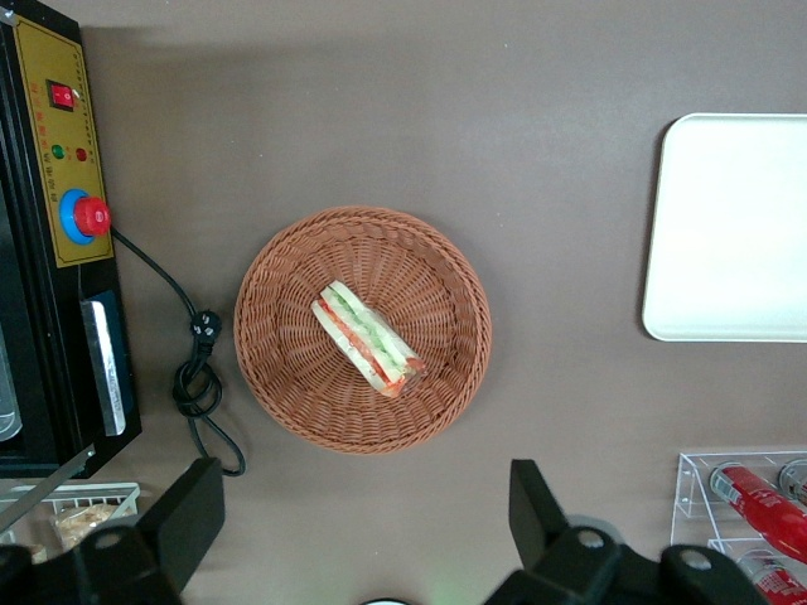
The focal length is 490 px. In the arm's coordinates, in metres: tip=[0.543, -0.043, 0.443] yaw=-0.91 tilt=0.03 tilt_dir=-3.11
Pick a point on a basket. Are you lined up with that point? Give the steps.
Basket: at (394, 259)
Where the gripper would land: (402, 283)
Offset right in the picture: about -0.009 m
Offset up in the picture: about 0.030 m
Picture right, in the arm's axes = (cos(yaw), sin(yaw)) = (cos(-0.91), sin(-0.91)) = (0.614, -0.790)
Picture up, in the arm's axes = (-sin(yaw), cos(yaw)) = (0.790, 0.614)
Move = offset right * picture right + offset up * picture up = -0.009 * (0.614, -0.790) + 0.030 * (0.790, 0.614) = (0.018, 0.026) m
Goal = tip + move = (0.543, -0.043) + (0.018, 0.026) = (0.561, -0.017) m
Distance to move = sqrt(0.018^2 + 0.026^2) = 0.032 m
Lined up (within 0.02 m)? 0.032 >= 0.02, so no
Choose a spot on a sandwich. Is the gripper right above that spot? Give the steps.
Sandwich: at (385, 359)
Where the gripper would land: (402, 283)
Offset right in the picture: about -0.015 m
Offset up in the picture: about -0.065 m
Picture right, in the arm's axes = (cos(yaw), sin(yaw)) = (cos(-0.91), sin(-0.91)) = (0.614, -0.790)
Picture up, in the arm's axes = (-sin(yaw), cos(yaw)) = (0.790, 0.614)
Move = offset right * picture right + offset up * picture up = -0.015 * (0.614, -0.790) + (-0.065) * (0.790, 0.614) = (-0.061, -0.028) m
Goal = tip + move = (0.543, -0.043) + (-0.061, -0.028) = (0.482, -0.071) m
Distance to move = sqrt((-0.061)^2 + (-0.028)^2) = 0.067 m
Lined up (within 0.02 m)? 0.067 >= 0.02, so no
